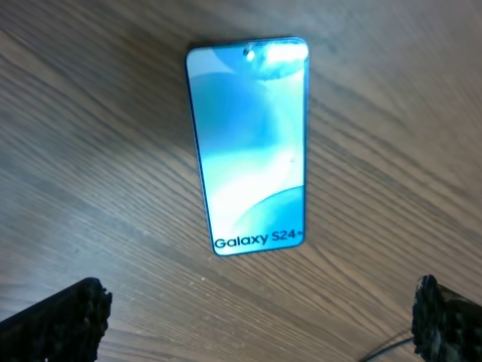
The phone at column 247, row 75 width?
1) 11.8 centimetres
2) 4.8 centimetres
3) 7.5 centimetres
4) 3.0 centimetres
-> 3
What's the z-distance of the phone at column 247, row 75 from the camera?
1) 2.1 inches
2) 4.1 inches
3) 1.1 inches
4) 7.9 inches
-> 4
